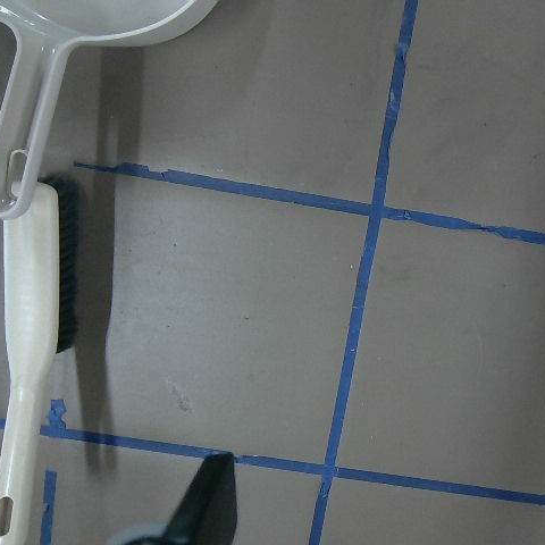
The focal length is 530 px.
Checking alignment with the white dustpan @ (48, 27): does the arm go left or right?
left

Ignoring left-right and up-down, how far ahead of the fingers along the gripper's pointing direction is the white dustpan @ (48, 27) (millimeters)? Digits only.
251

